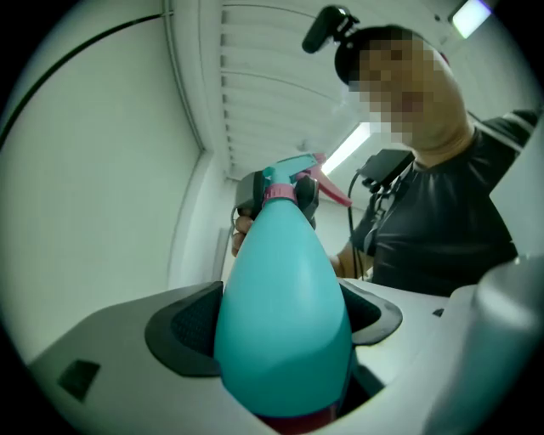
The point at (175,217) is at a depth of 1.4 m.
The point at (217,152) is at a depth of 1.8 m.
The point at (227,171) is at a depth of 2.5 m.
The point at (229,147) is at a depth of 2.1 m.
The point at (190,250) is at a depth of 1.6 m.
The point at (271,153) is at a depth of 2.1 m.
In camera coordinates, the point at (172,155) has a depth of 1.1 m.
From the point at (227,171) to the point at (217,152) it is 0.7 m.
